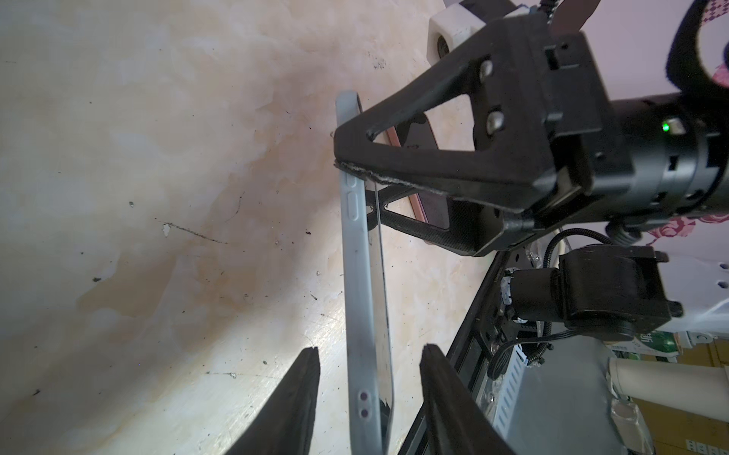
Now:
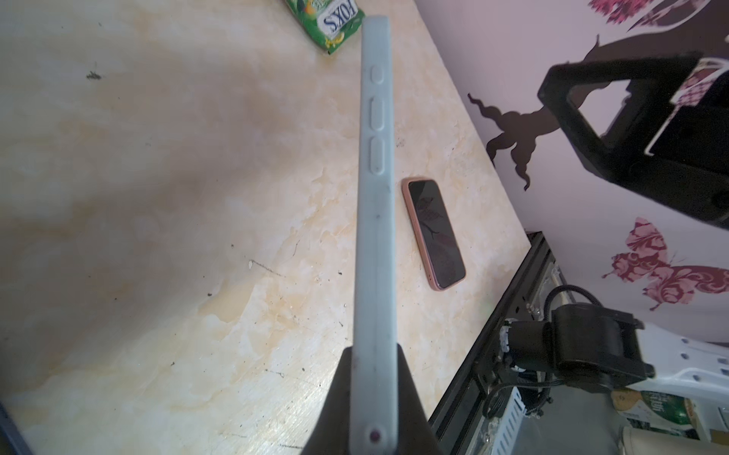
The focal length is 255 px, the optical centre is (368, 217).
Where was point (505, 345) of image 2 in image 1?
[507, 298]
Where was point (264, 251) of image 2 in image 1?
[189, 209]
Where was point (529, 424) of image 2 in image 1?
[530, 373]
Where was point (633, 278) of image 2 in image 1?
hidden
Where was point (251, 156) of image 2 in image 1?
[153, 68]
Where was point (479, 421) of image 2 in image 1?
[483, 381]
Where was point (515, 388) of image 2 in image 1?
[518, 344]
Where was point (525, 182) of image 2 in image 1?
hidden
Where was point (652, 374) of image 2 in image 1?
[679, 313]
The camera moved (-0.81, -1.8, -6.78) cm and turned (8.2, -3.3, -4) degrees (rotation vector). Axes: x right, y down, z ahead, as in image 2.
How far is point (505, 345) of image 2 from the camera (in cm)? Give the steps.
Same point in image 1: (507, 298)
Lens distortion: small
Without the rotation = (507, 298) rotated by (-8.2, 3.3, 4) degrees = (528, 355)
Parallax in x = 528 - 505 = 23 px
Pixels from centre = 528 - 368 = 160 px
Depth = (focal length * move right - pixels from centre * move ahead) / parallax = (255 * (-0.81) - 160 * (-6.78)) / 23 = (-206.55 - (-1084.8)) / 23 = 878.25 / 23 = 38.2 cm
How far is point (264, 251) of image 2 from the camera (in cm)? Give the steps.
Same point in image 1: (189, 209)
Lens distortion: small
Without the rotation = (189, 209) rotated by (-8.2, 3.3, 4) degrees = (209, 234)
Parallax in x = 209 - 264 = -55 px
Pixels from centre = 209 - 368 = -159 px
Depth = (focal length * move right - pixels from centre * move ahead) / parallax = (255 * (-0.81) - (-159) * (-6.78)) / (-55) = (-206.55 - 1078.02) / (-55) = -1284.57 / (-55) = 23.4 cm
